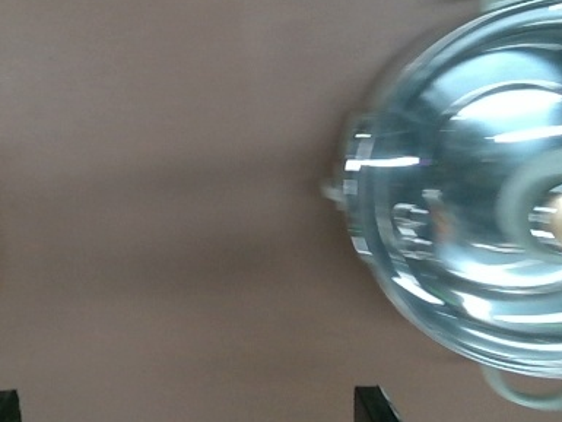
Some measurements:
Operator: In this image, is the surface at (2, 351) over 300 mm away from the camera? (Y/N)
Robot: Y
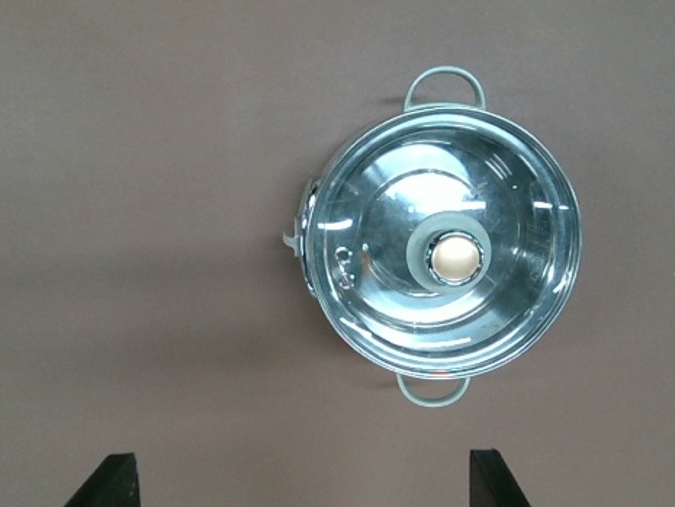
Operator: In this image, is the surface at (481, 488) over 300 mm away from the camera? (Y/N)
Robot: N
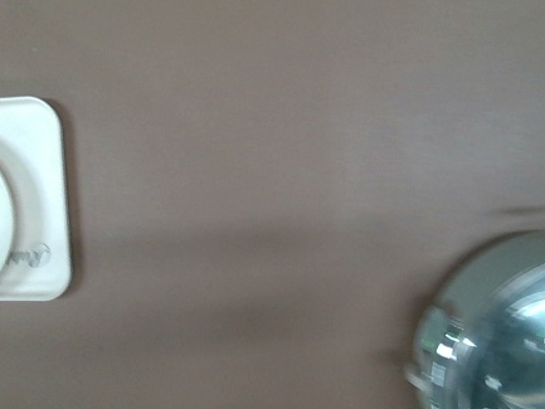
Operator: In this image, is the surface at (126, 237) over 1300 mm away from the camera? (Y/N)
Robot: N
